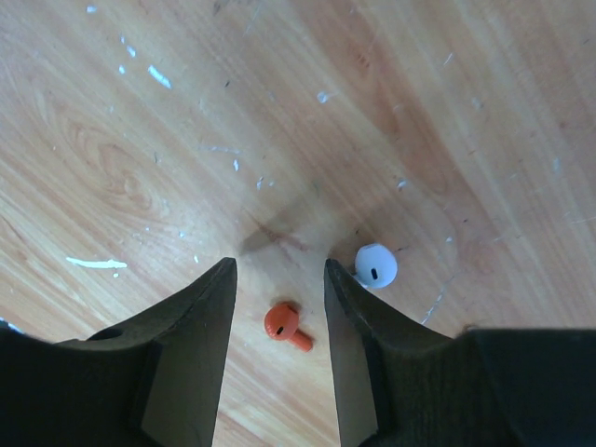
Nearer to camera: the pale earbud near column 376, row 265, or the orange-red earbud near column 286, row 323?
The pale earbud.
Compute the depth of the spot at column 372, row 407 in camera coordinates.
About 6.1 cm.
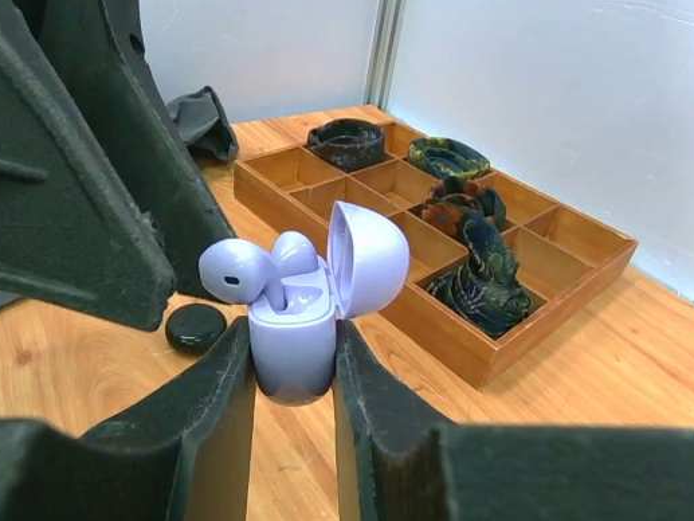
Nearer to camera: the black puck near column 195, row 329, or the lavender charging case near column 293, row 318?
The lavender charging case.
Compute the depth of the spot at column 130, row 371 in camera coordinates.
About 38.4 cm.
